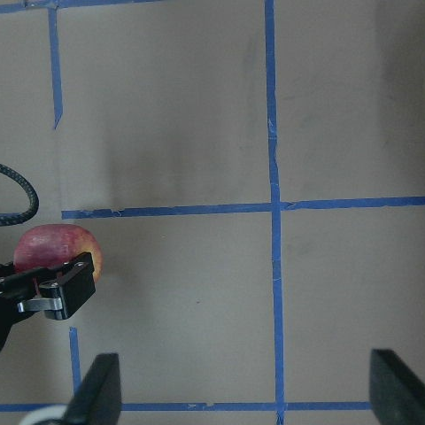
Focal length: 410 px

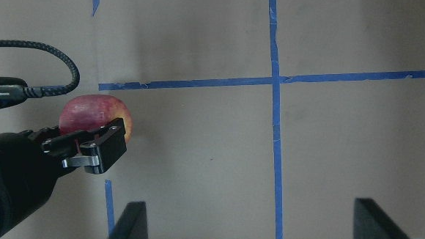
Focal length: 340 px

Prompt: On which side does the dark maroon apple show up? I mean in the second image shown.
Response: left

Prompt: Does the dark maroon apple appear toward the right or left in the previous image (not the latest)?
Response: left

